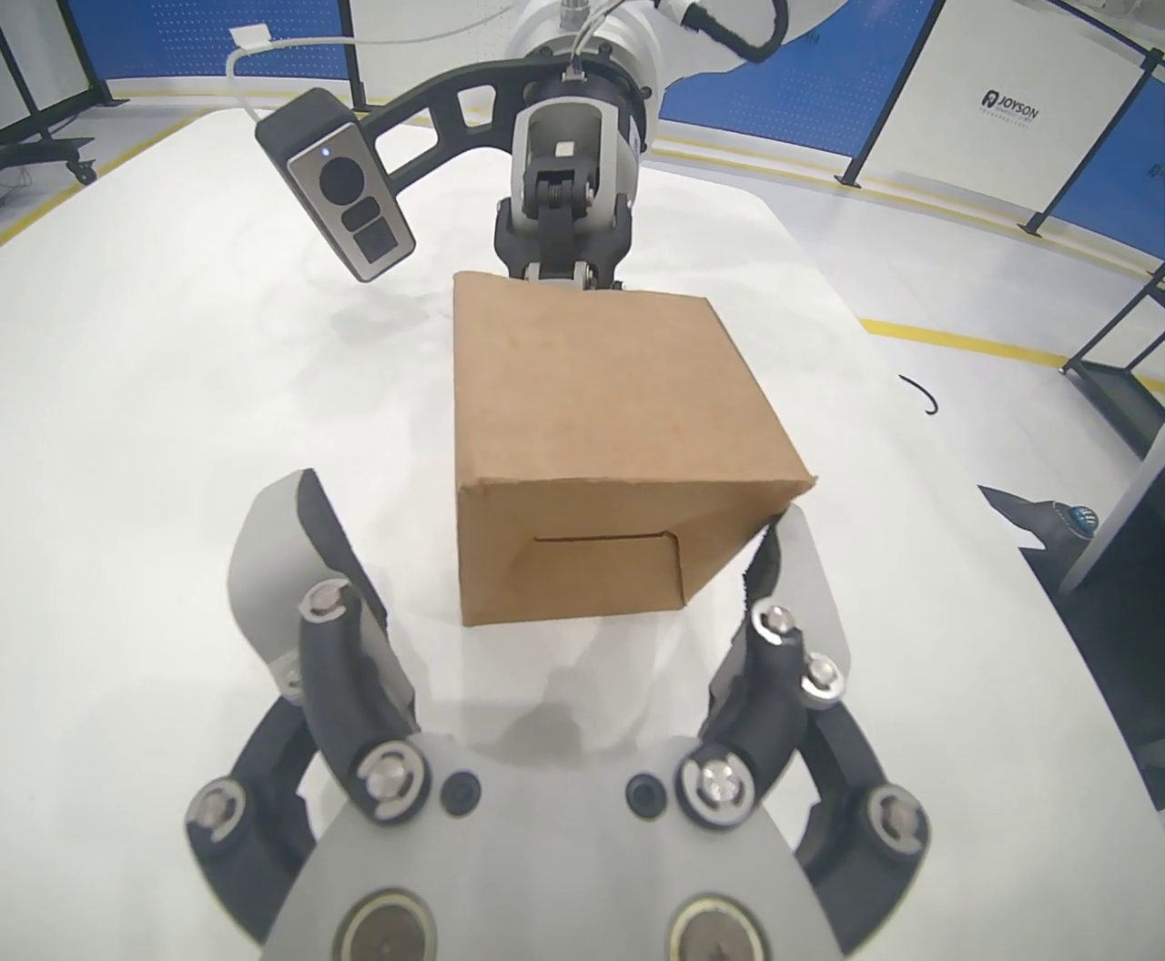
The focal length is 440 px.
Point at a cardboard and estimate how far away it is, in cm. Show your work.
Pixel: (624, 451)
Endpoints: (456, 449), (789, 441)
Apparent size = √((789 - 456)² + (449 - 441)²) = 333 px
Real size ≈ 8.0 cm
Distance = focal length × real size / apparent size = 440 × 8.0 / 333 = 10.6 cm
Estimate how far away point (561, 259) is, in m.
0.142
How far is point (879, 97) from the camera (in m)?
2.241
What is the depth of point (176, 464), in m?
0.165
